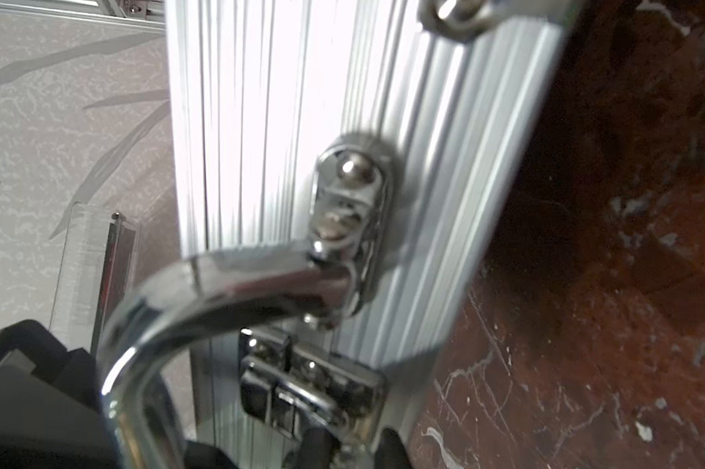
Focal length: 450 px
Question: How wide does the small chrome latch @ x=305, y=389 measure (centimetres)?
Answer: 3.2 cm

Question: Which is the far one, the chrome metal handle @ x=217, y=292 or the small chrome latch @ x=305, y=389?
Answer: The small chrome latch

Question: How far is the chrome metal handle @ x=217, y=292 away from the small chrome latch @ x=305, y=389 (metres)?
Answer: 0.042 m

